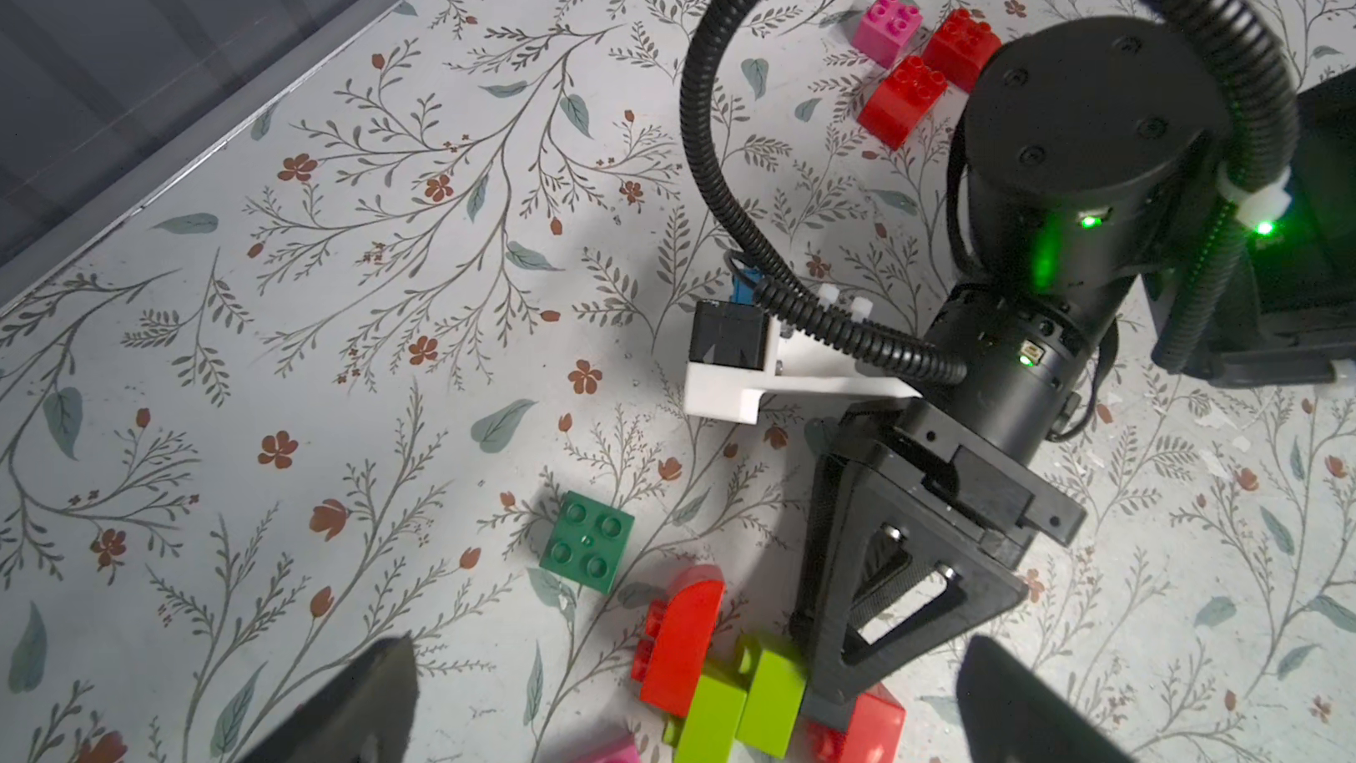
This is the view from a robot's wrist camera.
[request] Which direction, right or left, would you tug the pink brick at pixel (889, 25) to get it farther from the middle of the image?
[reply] right
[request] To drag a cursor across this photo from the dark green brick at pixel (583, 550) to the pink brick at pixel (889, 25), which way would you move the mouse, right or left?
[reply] right
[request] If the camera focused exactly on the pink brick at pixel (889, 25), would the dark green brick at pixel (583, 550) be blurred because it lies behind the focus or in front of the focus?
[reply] in front of the focus
